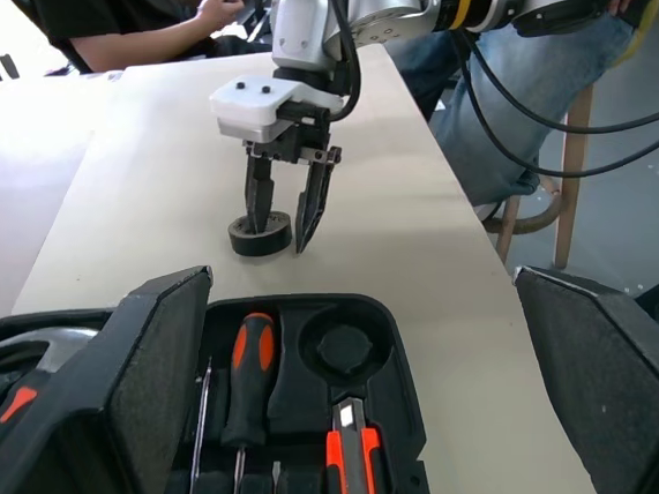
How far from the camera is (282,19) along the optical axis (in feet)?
0.978

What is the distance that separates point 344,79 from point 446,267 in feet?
0.499

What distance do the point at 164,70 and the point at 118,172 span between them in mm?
256

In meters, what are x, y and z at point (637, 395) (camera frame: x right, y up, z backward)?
(0.045, -0.022, -0.065)

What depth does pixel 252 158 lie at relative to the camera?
12.97 inches

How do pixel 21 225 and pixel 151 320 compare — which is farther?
pixel 21 225

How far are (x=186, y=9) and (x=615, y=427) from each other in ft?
4.191

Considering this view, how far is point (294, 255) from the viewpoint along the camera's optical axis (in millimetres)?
357

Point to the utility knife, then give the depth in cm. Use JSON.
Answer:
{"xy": [350, 455], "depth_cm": 23.1}

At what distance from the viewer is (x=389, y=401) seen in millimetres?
247

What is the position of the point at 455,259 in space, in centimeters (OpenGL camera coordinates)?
(9.5, -0.9, -34.2)

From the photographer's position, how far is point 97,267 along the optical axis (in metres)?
0.363

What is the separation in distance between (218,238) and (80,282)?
11.1 cm

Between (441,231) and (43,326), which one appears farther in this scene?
(441,231)

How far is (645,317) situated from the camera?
72 millimetres

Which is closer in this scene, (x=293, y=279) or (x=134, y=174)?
(x=293, y=279)

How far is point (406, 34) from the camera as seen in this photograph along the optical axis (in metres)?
0.329

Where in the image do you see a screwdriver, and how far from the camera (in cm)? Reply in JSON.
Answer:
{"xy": [251, 372], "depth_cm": 26.0}

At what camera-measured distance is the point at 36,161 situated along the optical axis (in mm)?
494
